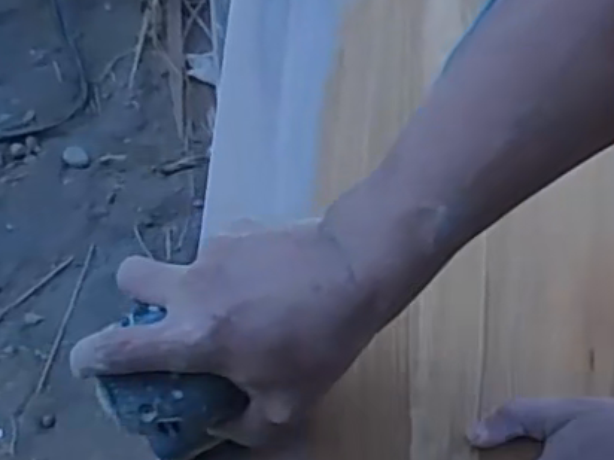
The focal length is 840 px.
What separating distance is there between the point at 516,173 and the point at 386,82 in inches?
10.61

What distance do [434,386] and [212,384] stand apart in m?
0.177

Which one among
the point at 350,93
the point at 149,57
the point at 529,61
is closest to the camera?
the point at 529,61

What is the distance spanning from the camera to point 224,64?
0.591m

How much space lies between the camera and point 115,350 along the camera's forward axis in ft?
1.309

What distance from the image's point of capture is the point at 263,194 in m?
0.536

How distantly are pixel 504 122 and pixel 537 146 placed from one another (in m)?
0.016

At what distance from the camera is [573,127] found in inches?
12.52

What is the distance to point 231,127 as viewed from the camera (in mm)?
563

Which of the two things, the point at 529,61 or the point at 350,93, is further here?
the point at 350,93

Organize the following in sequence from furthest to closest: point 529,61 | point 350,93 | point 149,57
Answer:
point 149,57
point 350,93
point 529,61

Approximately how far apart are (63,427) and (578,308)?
0.629m

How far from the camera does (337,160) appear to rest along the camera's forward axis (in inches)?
21.97

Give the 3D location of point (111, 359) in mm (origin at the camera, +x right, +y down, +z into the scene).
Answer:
(-94, 62, 401)

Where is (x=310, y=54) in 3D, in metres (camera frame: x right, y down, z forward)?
(0.003, -0.126, 0.595)

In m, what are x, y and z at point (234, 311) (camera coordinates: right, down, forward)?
(-0.034, 0.038, 0.394)

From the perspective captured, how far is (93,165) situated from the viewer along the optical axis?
40.74 inches

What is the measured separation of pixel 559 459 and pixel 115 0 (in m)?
0.836

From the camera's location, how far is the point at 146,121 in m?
1.049

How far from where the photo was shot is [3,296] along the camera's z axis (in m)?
1.000

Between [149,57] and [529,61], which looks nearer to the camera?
[529,61]

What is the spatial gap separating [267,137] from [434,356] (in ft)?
0.596
